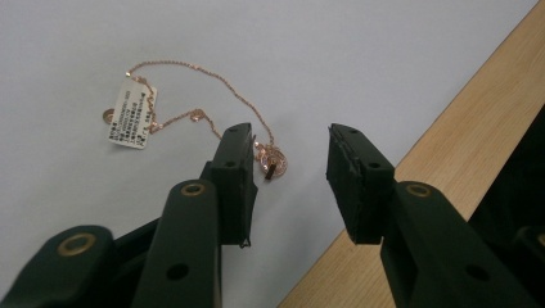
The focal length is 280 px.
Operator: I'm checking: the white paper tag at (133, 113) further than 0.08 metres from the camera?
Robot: yes
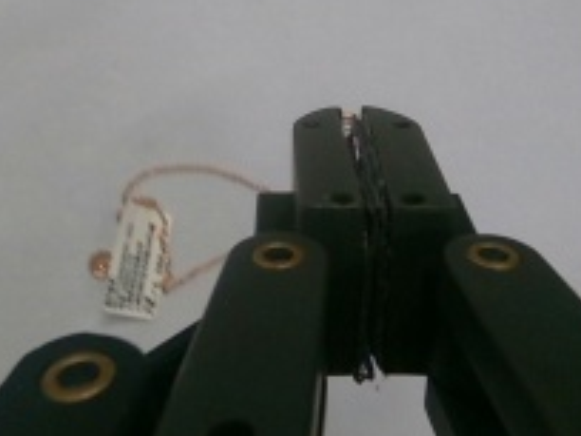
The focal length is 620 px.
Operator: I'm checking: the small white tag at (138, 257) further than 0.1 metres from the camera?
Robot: yes
